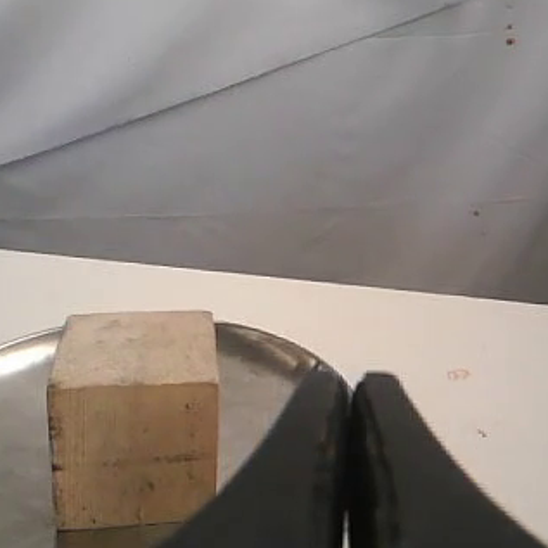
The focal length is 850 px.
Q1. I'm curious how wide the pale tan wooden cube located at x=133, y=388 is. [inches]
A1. approximately 3.1 in

